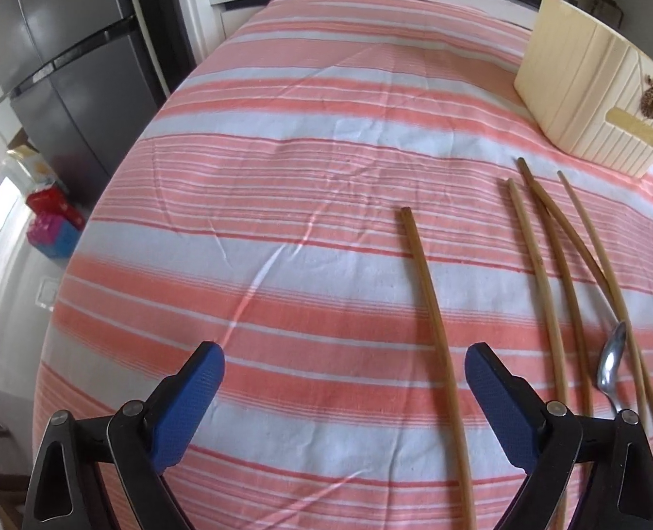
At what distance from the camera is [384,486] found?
100 mm

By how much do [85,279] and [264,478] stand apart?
0.159 metres

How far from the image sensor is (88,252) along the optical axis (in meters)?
0.158

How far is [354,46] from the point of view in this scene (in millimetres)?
260

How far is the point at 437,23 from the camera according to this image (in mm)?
320

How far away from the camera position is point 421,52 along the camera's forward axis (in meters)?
0.254

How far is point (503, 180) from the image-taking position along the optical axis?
0.559 ft

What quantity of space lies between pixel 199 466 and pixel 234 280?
9.3cm

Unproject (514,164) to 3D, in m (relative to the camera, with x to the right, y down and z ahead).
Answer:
(0.135, -0.073, 0.177)

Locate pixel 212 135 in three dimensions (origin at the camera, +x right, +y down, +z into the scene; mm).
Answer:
(-86, -96, 198)

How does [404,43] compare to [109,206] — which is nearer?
[109,206]

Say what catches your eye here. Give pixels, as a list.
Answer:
- ridged cream plastic utensil holder [594,100]

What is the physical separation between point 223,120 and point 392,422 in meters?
0.229

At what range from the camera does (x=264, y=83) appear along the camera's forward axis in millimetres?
226

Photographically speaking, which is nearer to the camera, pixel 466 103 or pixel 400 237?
pixel 400 237

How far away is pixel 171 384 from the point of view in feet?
0.268

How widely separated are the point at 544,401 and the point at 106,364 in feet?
0.752

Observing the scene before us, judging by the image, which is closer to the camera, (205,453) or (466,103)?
(205,453)
